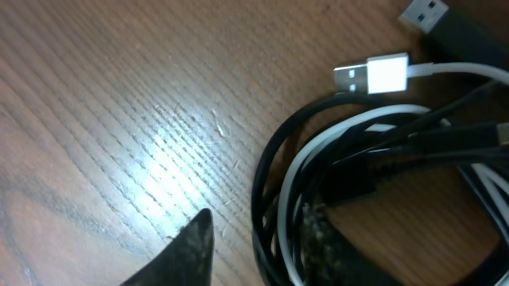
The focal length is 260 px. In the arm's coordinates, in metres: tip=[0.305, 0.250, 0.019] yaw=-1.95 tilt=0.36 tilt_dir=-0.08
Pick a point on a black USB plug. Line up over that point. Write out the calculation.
Black USB plug: pixel (458, 40)
Spot straight below the gripper: (254, 223)
Offset right in the picture ≈ 0.073 m
Offset up in the picture ≈ 0.072 m
Picture right, in the arm's axes = (cos(yaw), sin(yaw)) = (cos(-1.95), sin(-1.95)) = (-0.370, -0.929)
Picture up, in the arm's axes = (-sin(yaw), cos(yaw)) = (0.929, -0.370)
Move = offset right · picture right + offset up · picture up = 0.073 · (-0.370, -0.929) + 0.072 · (0.929, -0.370) = (0.040, -0.094) m
Goal = tip + move = (0.305, 0.250) + (0.040, -0.094) = (0.345, 0.156) m
Length of the move = √(0.040² + (-0.094)²) = 0.102 m
Already lined up (within 0.02 m)? 0.102 ≥ 0.02, so no
